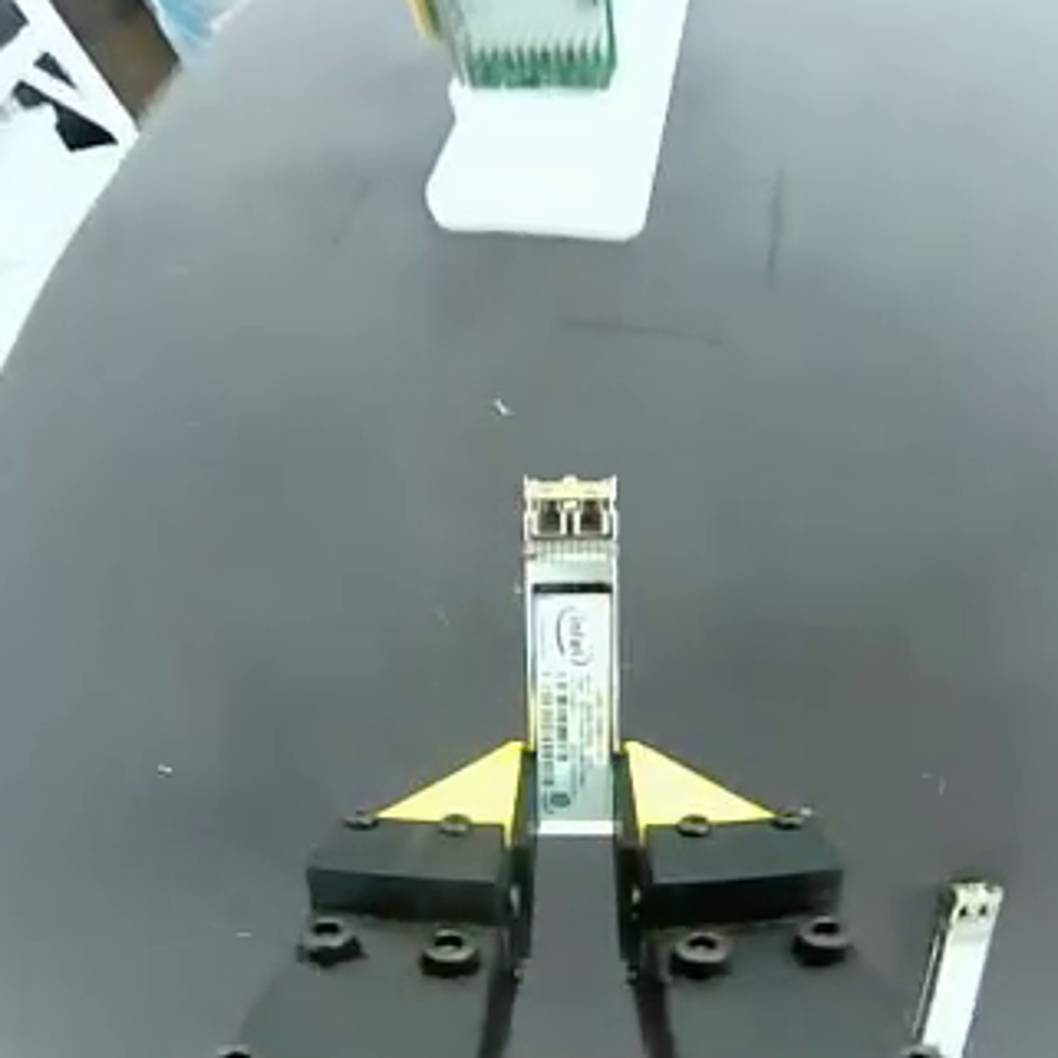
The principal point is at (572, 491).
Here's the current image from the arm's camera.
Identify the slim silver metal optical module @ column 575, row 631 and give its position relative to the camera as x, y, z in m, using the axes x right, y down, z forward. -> (0.000, 0.022, 0.106)
